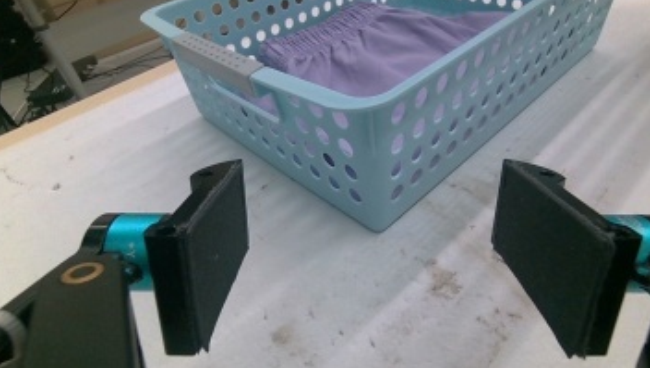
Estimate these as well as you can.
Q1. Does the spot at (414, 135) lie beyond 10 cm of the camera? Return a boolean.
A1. True

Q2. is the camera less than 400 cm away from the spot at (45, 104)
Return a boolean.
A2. True

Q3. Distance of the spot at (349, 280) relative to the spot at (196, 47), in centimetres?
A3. 14.6 cm

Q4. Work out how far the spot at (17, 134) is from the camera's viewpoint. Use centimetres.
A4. 38.5 cm

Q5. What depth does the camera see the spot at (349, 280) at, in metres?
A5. 0.191 m

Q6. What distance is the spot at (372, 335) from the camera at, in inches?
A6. 6.7 in

